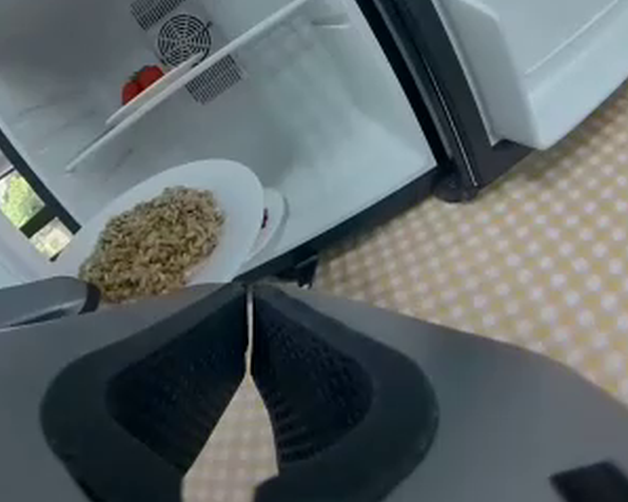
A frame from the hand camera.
> Could you check which is nearer to the camera, the spot at pixel x=211, y=176 or the grain plate at x=167, y=230?
A: the grain plate at x=167, y=230 B: the spot at pixel x=211, y=176
A
> For the spot at pixel x=329, y=165 and the spot at pixel x=388, y=123, whose distance to the camera is larger?
A: the spot at pixel x=388, y=123 B: the spot at pixel x=329, y=165
B
> Which is more close to camera, the spot at pixel x=47, y=302 or the spot at pixel x=506, y=108?
A: the spot at pixel x=47, y=302 B: the spot at pixel x=506, y=108
A
> How far is it from the grain plate at x=167, y=230 over to the spot at pixel x=388, y=123?
A: 297 mm B: 137 mm
A
> Please give distance of the spot at pixel x=485, y=95 from the spot at pixel x=211, y=176.
A: 106 mm B: 229 mm
B
